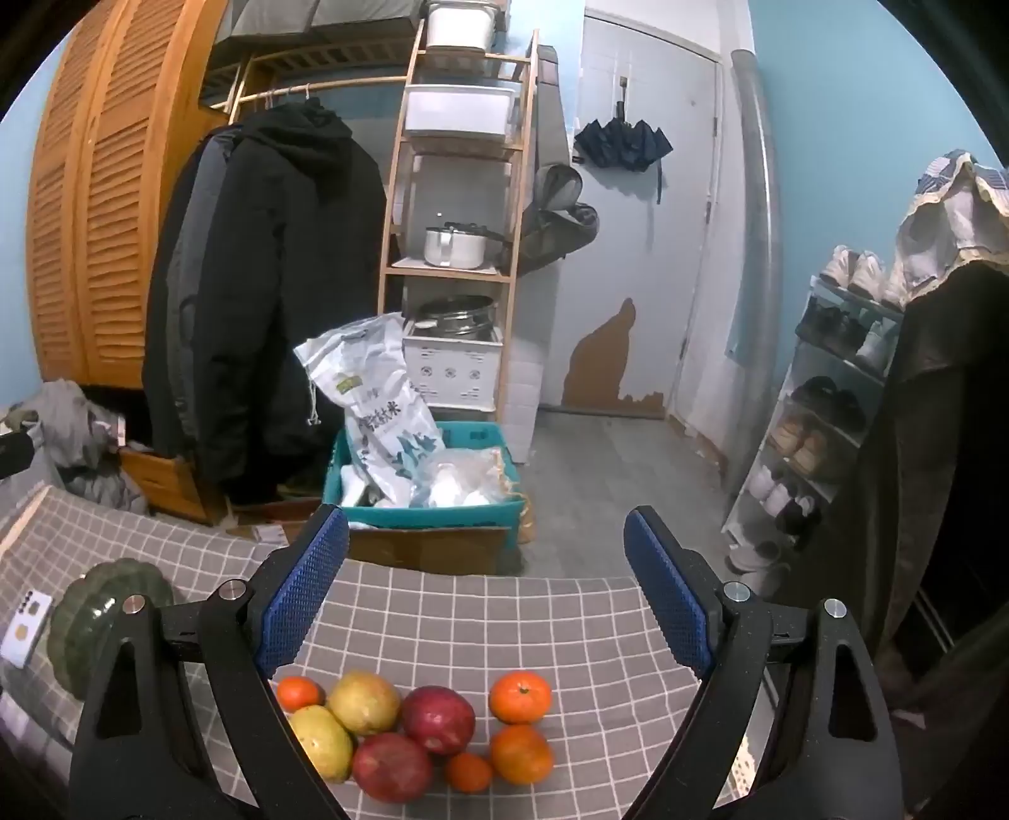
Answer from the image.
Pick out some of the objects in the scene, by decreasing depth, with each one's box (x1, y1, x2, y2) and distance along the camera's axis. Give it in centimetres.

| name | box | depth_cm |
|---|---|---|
| black folded umbrella | [574, 78, 673, 202] | 121.8 |
| shoe | [747, 465, 776, 501] | 96.8 |
| shoe | [769, 418, 805, 457] | 88.5 |
| shoe | [762, 482, 794, 518] | 87.7 |
| teal plastic basket | [324, 421, 524, 548] | 87.6 |
| white storage box | [404, 322, 503, 413] | 87.3 |
| white cooking pot | [424, 225, 487, 270] | 82.2 |
| shoe | [791, 430, 827, 477] | 79.4 |
| white plastic rice bag | [295, 313, 444, 507] | 67.9 |
| white storage box | [404, 85, 515, 140] | 63.0 |
| black hooded jacket | [194, 100, 385, 497] | 62.2 |
| red pomegranate | [400, 686, 475, 756] | 26.4 |

